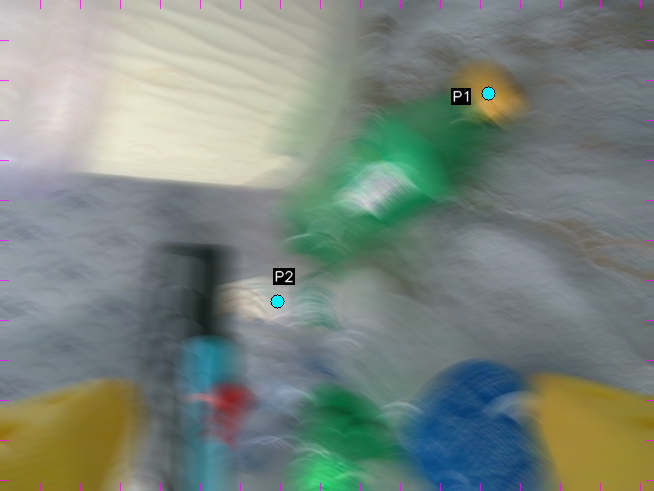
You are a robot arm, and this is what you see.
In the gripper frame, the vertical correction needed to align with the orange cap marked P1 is 5.7 cm up.
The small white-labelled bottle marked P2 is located 19.6 cm from the end effector's fingertips.
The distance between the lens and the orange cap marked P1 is 18.8 cm.
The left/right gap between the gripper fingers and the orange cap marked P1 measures 7.5 cm to the right.
